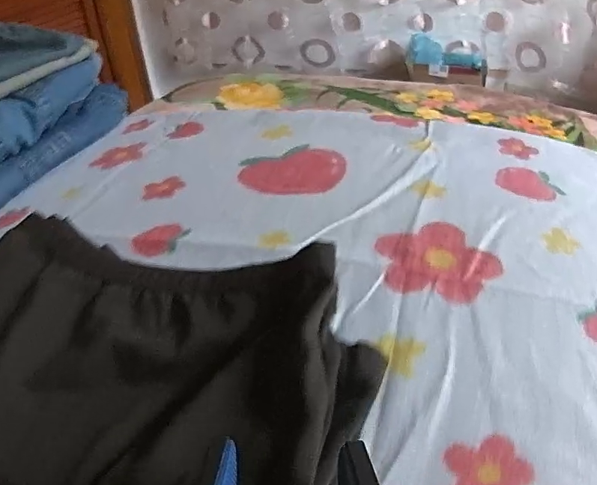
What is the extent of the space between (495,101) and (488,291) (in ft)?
3.953

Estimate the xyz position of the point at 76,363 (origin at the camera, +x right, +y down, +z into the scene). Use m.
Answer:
(-0.093, 0.047, 0.172)

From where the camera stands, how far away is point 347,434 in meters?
0.146

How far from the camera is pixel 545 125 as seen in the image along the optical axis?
108.7 centimetres

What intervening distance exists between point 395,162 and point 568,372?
0.662ft

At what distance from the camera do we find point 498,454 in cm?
14.4

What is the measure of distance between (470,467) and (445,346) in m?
0.058

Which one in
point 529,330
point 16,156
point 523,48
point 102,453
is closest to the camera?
point 102,453

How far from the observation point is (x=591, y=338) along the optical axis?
0.184 meters

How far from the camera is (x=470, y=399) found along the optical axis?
16.5 centimetres

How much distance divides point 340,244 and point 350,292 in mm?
40

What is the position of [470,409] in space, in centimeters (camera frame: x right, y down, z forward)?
(6.7, 6.2, 16.2)

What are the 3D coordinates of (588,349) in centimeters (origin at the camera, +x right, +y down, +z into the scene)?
(13.4, 4.3, 17.9)

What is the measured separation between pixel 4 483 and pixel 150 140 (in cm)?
34.9

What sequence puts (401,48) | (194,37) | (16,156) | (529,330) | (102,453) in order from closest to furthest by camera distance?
(102,453) < (529,330) < (16,156) < (401,48) < (194,37)

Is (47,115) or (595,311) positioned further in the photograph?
(47,115)

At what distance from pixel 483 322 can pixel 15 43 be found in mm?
494

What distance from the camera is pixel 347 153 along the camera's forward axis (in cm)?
34.9

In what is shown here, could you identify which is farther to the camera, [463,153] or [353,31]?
[353,31]

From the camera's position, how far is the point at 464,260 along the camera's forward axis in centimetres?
23.5

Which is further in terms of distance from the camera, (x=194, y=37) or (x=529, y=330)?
(x=194, y=37)

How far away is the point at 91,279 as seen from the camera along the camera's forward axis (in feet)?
0.684

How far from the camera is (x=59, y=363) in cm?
17.2
